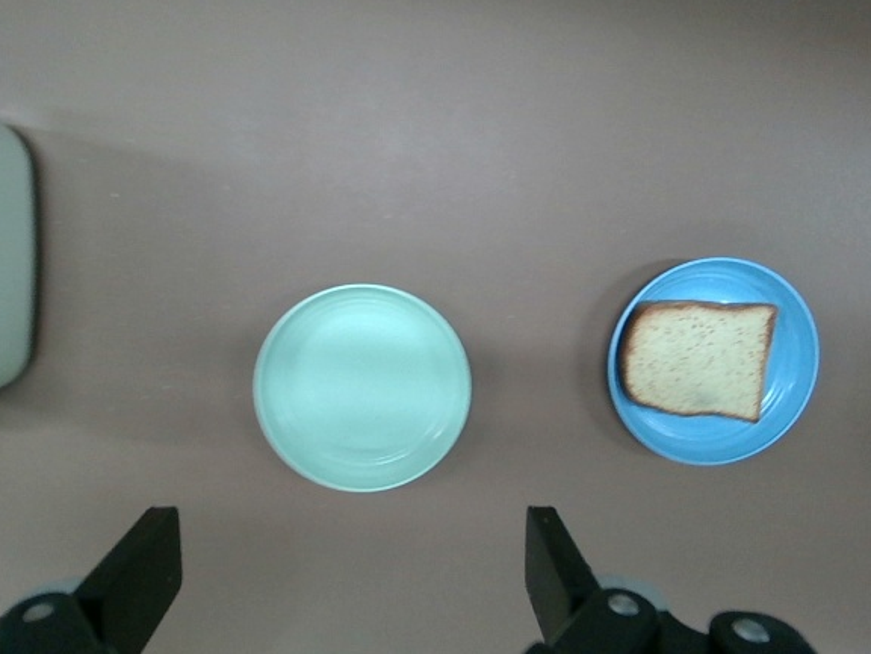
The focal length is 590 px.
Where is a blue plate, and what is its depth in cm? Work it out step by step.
Location: (697, 441)
Edges: (608, 361), (818, 361)
Apparent span = 818 − 608 = 210 px
True span ≈ 19.9 cm
Distance = focal length × true span ÷ apparent span = 590 × 19.9 ÷ 210 = 55.9 cm
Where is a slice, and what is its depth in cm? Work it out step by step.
Location: (694, 358)
Edges: (620, 350), (765, 363)
Apparent span = √((765 − 620)² + (363 − 350)²) = 146 px
True span ≈ 13.7 cm
Distance = focal length × true span ÷ apparent span = 590 × 13.7 ÷ 146 = 55.4 cm
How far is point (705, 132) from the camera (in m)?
0.543
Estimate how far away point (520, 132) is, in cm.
54.2
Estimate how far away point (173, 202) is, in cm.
54.8
